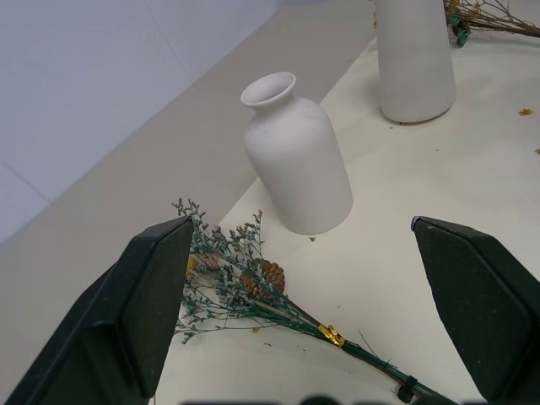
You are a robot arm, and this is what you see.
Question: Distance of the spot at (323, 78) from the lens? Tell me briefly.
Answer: Its depth is about 52.2 centimetres.

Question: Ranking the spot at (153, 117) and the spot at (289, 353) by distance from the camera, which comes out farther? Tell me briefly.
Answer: It's the spot at (153, 117).

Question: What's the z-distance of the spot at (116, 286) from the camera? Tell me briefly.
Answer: Somewhere near 6.5 centimetres.

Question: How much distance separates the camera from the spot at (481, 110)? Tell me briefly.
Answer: The spot at (481, 110) sits about 34.3 centimetres away.

